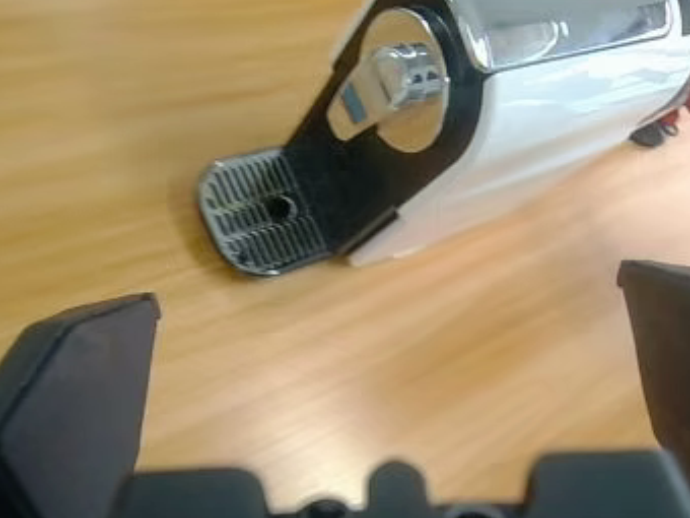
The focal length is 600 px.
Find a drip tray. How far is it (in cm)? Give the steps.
Position in the image: (264, 230)
Edge pixels: (230, 160), (284, 271)
Span in pixels = √((284 − 230)² + (271 − 160)²) = 123 px
Real span ≈ 8.1 cm
Distance from the camera = focal length × real span ÷ span in pixels = 600 × 8.1 ÷ 123 = 39.5 cm
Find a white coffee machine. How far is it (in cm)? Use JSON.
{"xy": [490, 72], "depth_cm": 26.8}
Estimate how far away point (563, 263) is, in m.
0.573
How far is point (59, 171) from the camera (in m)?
0.369
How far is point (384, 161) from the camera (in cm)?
33.9
